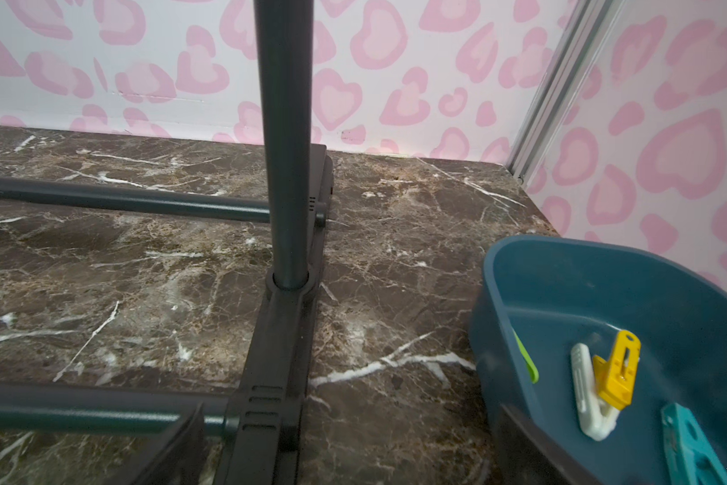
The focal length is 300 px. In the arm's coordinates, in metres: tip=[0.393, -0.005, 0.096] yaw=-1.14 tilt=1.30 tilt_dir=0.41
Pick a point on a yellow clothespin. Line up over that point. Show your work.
Yellow clothespin: pixel (616, 371)
Where the gripper would land: (337, 475)
Error right in the image ≈ 0.169 m
Error up in the image ≈ 0.047 m
Image right, in the arm's axes = (cos(yaw), sin(yaw)) = (cos(-1.14), sin(-1.14)) = (0.418, -0.909)
Image up, in the arm's axes = (-sin(yaw), cos(yaw)) = (0.909, 0.418)
Move = error right · image right + error up · image up = 0.169 · (0.418, -0.909) + 0.047 · (0.909, 0.418) = (0.113, -0.134) m
Target = tip + move = (0.393, -0.005) + (0.113, -0.134) = (0.506, -0.139) m
Length of the move = √(0.113² + (-0.134)²) = 0.175 m
Lined up already (within 0.02 m)? 0.175 ≥ 0.02, so no
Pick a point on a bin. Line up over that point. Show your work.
Bin: pixel (572, 266)
Where the gripper would land: (337, 475)
Error right in the image ≈ 0.169 m
Error up in the image ≈ 0.114 m
Image right, in the arm's axes = (cos(yaw), sin(yaw)) = (cos(-1.14), sin(-1.14)) = (0.418, -0.909)
Image up, in the arm's axes = (-sin(yaw), cos(yaw)) = (0.909, 0.418)
Move = error right · image right + error up · image up = 0.169 · (0.418, -0.909) + 0.114 · (0.909, 0.418) = (0.174, -0.106) m
Target = tip + move = (0.393, -0.005) + (0.174, -0.106) = (0.567, -0.111) m
Length of the move = √(0.174² + (-0.106)²) = 0.204 m
Lined up already (within 0.02 m)? 0.204 ≥ 0.02, so no
